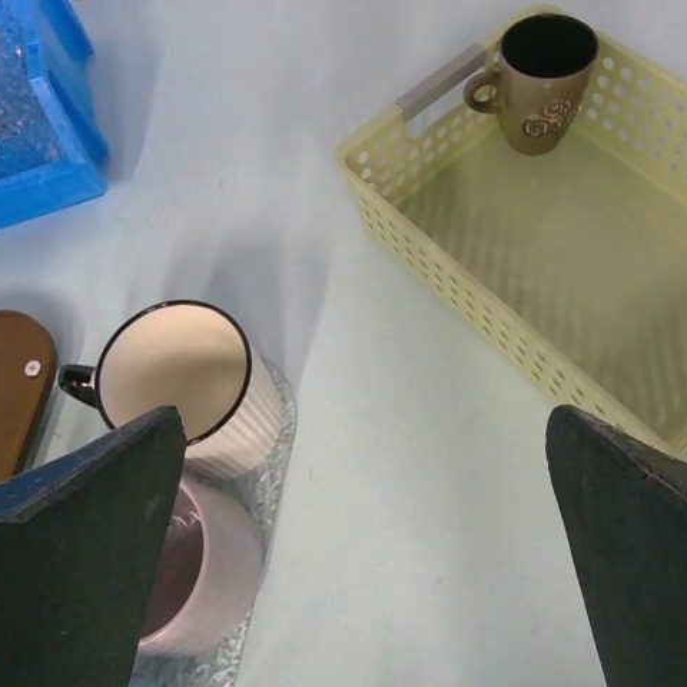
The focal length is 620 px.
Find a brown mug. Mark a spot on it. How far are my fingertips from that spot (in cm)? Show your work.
Where the fingertips would meet: pixel (361, 417), depth ≈ 14.9 cm
Brown mug: pixel (530, 92), depth ≈ 42.3 cm
Ahead = object depth - fingertip depth = 42.3 - 14.9 = 27.4 cm
Right of the fingertips ≈ 11.6 cm
Down from the fingertips ≈ -19.2 cm
Straight-line distance = √(ahead² + right² + down²) = √(27.4² + 11.6² + (-19.2)²) = 35.4 cm
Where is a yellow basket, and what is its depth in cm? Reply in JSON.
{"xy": [664, 258], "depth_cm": 44.2}
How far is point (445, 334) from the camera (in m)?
0.44
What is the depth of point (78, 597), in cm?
9.5
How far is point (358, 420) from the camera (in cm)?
41.9
